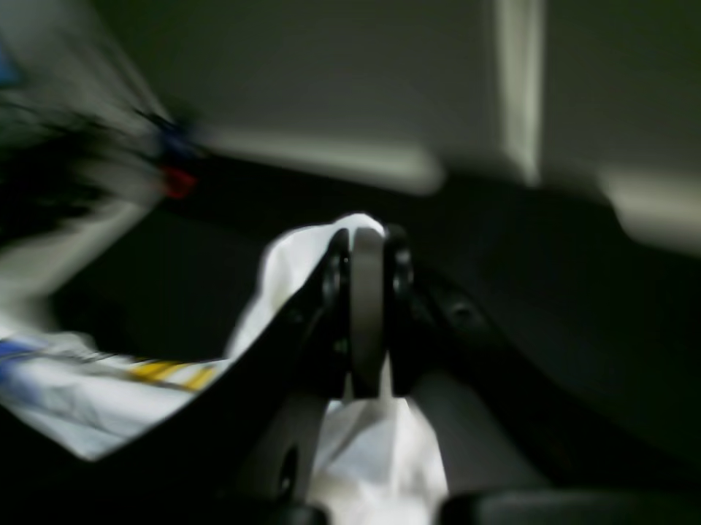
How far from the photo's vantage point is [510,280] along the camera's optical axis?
396 millimetres

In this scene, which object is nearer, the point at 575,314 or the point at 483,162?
the point at 575,314

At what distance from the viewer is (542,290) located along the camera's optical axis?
378 millimetres

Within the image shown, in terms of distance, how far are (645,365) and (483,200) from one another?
0.240 m

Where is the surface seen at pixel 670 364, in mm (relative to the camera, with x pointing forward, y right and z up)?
(307, 261, -83)

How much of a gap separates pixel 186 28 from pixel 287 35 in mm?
193

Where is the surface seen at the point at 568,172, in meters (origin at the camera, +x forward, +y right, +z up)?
(0.459, 0.259, 0.107)

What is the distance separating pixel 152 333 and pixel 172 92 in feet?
1.688

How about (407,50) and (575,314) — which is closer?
(575,314)

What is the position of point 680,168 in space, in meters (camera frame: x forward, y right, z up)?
(0.417, 0.365, 0.105)

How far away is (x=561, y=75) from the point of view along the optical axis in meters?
0.430

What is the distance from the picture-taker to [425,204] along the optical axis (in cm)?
49.6

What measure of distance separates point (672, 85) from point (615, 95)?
0.165 feet

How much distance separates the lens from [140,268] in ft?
1.929

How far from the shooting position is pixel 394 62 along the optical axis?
0.519m

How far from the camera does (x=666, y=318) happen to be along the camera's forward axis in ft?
1.076

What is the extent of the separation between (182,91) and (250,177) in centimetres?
28.1

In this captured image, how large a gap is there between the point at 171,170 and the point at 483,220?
21.88 inches

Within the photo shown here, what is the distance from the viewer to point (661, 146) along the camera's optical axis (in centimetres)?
42.0

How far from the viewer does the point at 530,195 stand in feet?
1.489
